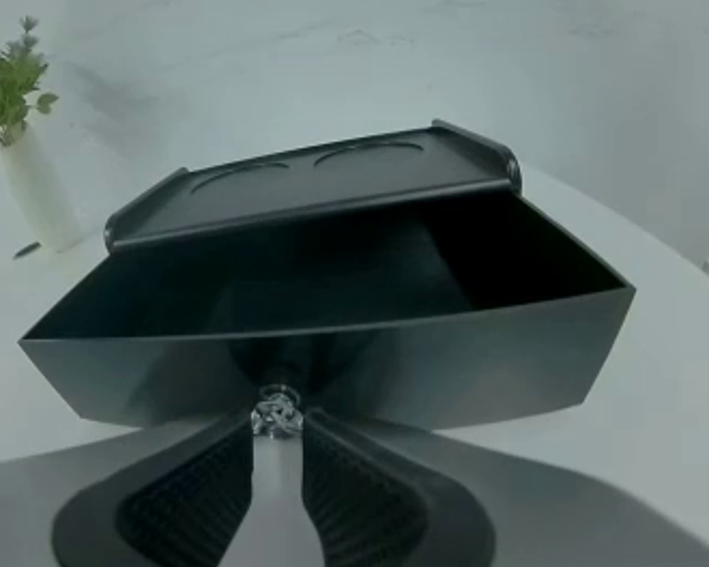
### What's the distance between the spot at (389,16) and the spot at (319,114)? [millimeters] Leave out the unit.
163

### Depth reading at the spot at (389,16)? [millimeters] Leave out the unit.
351

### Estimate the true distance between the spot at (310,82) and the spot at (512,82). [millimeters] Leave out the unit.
290

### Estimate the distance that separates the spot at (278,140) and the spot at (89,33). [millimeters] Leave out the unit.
334

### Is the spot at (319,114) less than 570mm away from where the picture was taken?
yep

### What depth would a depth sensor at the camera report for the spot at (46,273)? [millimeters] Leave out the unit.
297

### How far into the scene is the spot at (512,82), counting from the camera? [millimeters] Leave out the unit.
414

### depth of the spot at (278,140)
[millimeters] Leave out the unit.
424

